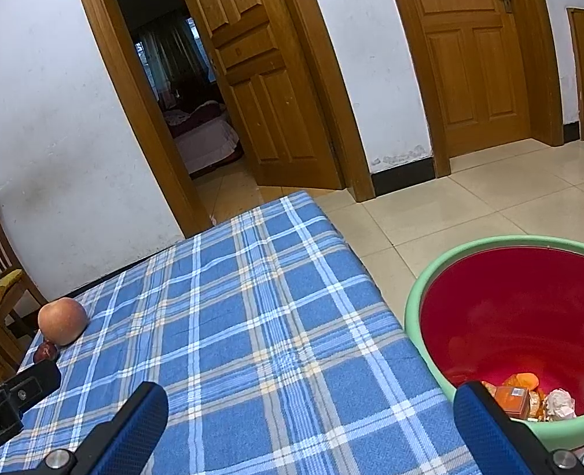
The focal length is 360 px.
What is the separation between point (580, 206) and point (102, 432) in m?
1.710

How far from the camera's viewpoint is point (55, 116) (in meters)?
1.399

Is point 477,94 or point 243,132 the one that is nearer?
point 477,94

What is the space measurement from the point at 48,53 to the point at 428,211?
197.6 centimetres

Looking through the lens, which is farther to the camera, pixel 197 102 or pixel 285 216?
pixel 197 102

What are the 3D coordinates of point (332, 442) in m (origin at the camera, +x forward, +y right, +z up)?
(0.202, 0.026, -0.132)

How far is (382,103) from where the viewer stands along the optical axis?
1.582 m

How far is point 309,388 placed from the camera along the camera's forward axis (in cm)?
24.8

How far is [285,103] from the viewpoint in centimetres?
192.7

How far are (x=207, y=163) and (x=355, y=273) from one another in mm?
3337

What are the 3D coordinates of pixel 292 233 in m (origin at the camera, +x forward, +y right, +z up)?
(0.467, 0.000, 0.005)

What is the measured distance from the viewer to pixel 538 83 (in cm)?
164.6

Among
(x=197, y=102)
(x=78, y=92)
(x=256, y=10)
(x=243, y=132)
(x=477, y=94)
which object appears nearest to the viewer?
(x=78, y=92)

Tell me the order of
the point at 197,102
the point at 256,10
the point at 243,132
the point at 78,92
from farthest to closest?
1. the point at 197,102
2. the point at 243,132
3. the point at 256,10
4. the point at 78,92

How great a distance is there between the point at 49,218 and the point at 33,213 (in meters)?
0.110

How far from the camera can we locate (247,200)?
240.8cm

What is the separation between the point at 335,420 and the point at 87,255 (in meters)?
1.924

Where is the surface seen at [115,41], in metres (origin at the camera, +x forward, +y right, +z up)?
(1.305, -0.806, 0.922)

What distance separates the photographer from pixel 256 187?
8.432 feet

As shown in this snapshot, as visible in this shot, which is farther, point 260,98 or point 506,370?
point 260,98

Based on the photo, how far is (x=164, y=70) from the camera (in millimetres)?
3610

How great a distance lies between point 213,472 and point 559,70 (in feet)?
7.932

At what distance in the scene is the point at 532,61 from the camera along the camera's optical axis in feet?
5.278
